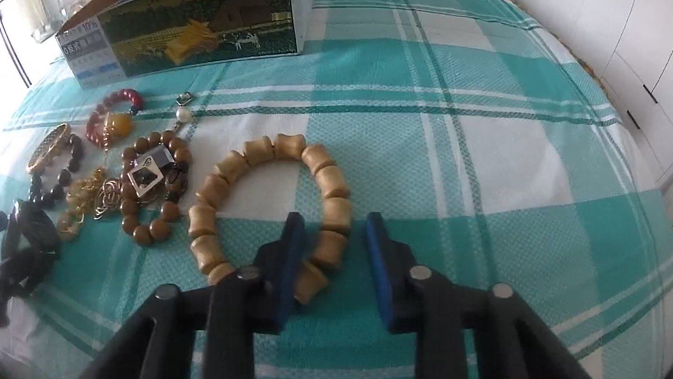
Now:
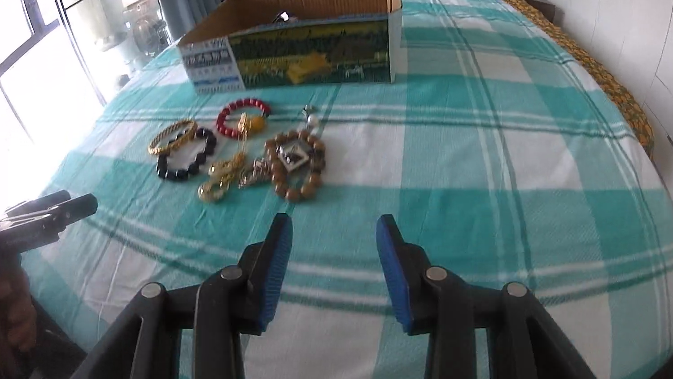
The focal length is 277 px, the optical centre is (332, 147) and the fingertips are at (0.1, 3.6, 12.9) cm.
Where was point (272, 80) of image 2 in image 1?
[151, 62]
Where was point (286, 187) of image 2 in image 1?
[136, 222]
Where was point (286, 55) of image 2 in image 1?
[162, 29]
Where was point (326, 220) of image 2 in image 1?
[184, 275]
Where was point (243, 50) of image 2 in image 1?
[115, 29]
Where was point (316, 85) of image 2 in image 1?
[201, 65]
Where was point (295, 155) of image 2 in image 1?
[149, 172]
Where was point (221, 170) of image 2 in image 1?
[77, 195]
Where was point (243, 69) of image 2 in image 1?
[119, 53]
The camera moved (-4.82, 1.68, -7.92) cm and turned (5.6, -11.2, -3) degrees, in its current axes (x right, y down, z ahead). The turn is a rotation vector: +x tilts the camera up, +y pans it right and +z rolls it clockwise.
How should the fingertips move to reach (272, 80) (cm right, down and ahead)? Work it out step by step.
Same point in image 1: (151, 62)
Lens distortion: too large to triangulate
Depth by eye ~ 32.6 cm
Right of the camera ~ -7.4 cm
Down from the camera ~ -8.2 cm
Offset = (right, down, depth) - fingertips = (-7.4, -8.2, 32.6) - (0.1, 3.6, 12.9) = (-7.5, -11.8, 19.7) cm
Between the fingers? no
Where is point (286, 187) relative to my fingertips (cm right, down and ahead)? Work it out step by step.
Same point in image 1: (136, 222)
Lens distortion: too large to triangulate
Depth by eye ~ 21.0 cm
Right of the camera = (x - centre x) * depth / focal length = (286 - 332) * 21.0 / 277 = -3.5 cm
Down from the camera = (y - centre y) * depth / focal length = (187 - 147) * 21.0 / 277 = 3.0 cm
Offset = (right, down, depth) - fingertips = (-3.5, 3.0, 21.0) - (0.1, 3.6, 12.9) = (-3.6, -0.6, 8.1) cm
Between the fingers? no
